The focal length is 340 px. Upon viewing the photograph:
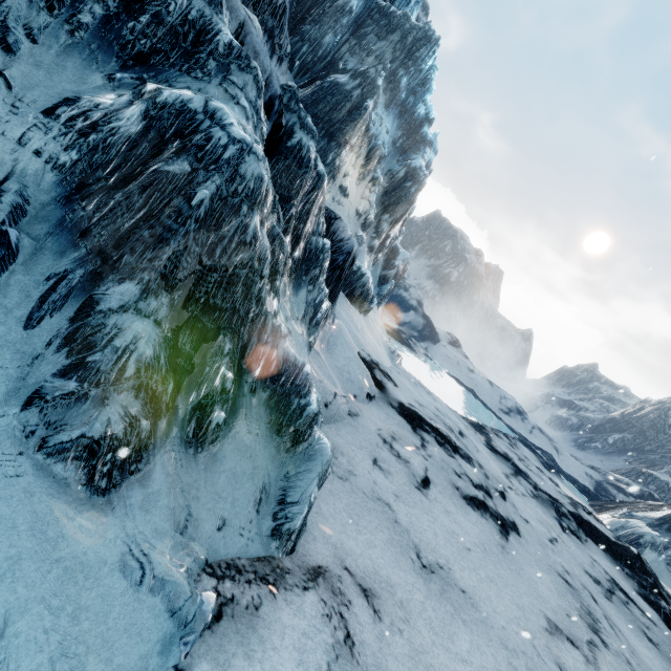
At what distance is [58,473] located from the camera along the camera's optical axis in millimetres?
2062

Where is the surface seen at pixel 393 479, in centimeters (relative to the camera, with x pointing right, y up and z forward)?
(118, -293, 681)

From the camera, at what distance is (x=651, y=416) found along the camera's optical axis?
58.4m

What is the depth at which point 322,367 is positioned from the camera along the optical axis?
817 centimetres

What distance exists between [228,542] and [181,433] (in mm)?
1129

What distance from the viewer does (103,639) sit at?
1.96 meters

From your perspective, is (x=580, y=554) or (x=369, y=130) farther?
(x=369, y=130)

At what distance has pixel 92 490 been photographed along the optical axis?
2215 millimetres

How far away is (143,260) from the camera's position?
2477 millimetres

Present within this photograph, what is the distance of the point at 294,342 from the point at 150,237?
3.36 metres

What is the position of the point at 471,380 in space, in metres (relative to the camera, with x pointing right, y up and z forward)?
(18.57, -6.09, 45.88)

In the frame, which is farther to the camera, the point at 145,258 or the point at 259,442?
the point at 259,442

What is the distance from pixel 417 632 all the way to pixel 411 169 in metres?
20.1

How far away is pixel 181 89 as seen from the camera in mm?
2863

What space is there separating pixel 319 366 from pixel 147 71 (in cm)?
591

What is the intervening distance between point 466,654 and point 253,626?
11.3 feet

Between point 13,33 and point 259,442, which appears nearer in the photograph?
point 13,33

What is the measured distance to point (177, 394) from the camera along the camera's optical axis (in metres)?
2.89

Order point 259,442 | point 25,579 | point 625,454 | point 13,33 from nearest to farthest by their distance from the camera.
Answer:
point 25,579, point 13,33, point 259,442, point 625,454

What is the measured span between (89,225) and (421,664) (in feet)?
17.8

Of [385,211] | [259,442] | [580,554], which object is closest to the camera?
[259,442]

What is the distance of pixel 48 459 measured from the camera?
2.02m

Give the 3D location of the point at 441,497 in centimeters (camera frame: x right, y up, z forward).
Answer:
(244, -371, 769)
